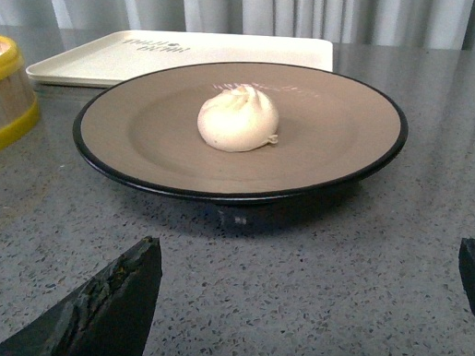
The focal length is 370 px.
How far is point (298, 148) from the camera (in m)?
0.27
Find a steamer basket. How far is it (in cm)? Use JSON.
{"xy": [8, 112], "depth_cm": 30.4}
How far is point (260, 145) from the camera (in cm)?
25.4
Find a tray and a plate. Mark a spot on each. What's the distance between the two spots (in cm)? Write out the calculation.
Tray: at (121, 55), depth ~ 57.0 cm
Plate: at (342, 129), depth ~ 27.6 cm
Gap in the image plane ~ 32.3 cm
Depth gap = 57.0 - 27.6 = 29.4 cm
Total distance = sqrt(gap in the image plane**2 + depth gap**2) = sqrt(32.3**2 + 29.4**2) = 43.7 cm
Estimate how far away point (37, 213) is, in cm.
23.0
